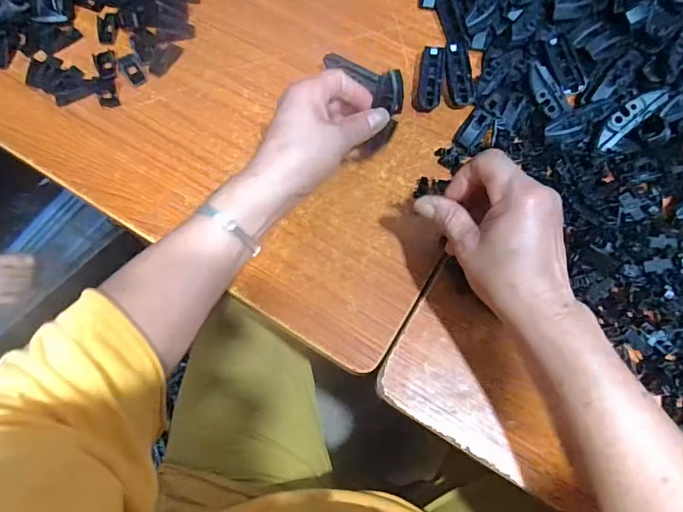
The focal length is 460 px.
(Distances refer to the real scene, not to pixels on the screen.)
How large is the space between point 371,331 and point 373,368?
31mm

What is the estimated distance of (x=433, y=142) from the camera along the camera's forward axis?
449 mm

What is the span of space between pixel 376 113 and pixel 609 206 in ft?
0.69

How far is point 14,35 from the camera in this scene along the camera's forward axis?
49.3cm

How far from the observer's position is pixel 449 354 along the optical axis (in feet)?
1.25

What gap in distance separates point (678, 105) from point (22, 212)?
123.3 centimetres

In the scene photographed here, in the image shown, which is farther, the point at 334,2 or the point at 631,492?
the point at 334,2

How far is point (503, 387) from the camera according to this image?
1.227 ft

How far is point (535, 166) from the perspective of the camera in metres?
0.42

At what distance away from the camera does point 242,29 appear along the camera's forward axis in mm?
506

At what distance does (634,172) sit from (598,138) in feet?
0.15

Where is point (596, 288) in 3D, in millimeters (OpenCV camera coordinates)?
(211, 27, 382)

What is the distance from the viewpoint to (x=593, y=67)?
44.0cm

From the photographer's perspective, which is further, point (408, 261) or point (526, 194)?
point (408, 261)

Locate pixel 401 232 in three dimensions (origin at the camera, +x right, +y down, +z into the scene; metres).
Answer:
(0.054, -0.021, 0.418)

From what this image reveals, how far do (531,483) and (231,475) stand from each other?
261mm

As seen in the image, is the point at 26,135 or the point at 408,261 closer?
the point at 408,261

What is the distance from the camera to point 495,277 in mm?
295

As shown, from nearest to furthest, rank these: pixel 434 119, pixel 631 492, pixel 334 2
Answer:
pixel 631 492 < pixel 434 119 < pixel 334 2

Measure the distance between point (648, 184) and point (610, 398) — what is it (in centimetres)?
24.2

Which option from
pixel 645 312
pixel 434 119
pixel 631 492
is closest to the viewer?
pixel 631 492

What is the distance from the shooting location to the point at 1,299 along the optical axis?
76.0 cm

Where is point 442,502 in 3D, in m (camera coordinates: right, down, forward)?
(0.105, 0.258, 0.483)
